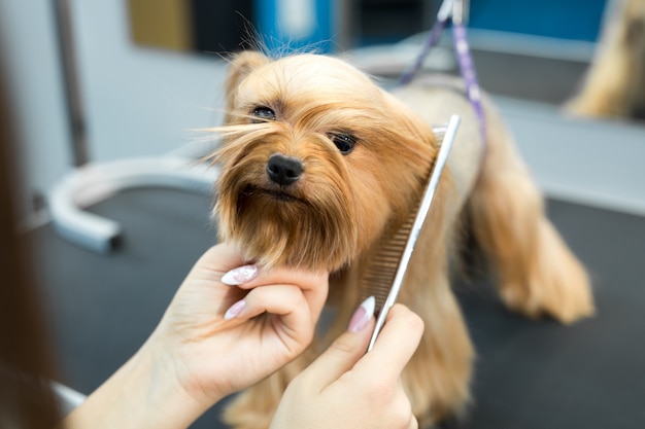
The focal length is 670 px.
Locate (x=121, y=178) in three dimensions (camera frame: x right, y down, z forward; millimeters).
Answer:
(-464, -83, 1551)

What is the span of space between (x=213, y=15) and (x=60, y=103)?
54 centimetres

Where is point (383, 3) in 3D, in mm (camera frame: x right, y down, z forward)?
(178, -614, 1955)

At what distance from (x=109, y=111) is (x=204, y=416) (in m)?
1.75

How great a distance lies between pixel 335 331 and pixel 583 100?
1.10 m

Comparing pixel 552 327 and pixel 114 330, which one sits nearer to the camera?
pixel 114 330

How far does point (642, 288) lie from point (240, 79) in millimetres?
886

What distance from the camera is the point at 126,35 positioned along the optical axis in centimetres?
223

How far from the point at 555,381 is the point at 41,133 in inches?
67.5

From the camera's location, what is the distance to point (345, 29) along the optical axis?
2.00m

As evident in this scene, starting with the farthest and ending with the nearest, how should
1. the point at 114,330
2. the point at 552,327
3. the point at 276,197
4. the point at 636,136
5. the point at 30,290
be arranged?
1. the point at 636,136
2. the point at 552,327
3. the point at 114,330
4. the point at 276,197
5. the point at 30,290

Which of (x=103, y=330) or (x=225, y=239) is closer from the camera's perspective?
(x=225, y=239)

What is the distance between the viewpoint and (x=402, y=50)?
1.87 metres

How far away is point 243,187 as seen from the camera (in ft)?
1.90

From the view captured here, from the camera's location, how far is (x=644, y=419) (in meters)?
0.86

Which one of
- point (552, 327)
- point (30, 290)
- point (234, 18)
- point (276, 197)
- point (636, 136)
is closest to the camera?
point (30, 290)

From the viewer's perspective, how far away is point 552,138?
1.66 meters

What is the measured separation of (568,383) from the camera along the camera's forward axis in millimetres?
934

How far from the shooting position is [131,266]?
108cm

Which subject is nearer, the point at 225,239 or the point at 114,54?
the point at 225,239

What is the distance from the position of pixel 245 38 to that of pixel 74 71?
49.2 inches

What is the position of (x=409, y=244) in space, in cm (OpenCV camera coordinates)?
(8, 3, 62)

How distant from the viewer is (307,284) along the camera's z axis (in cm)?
64
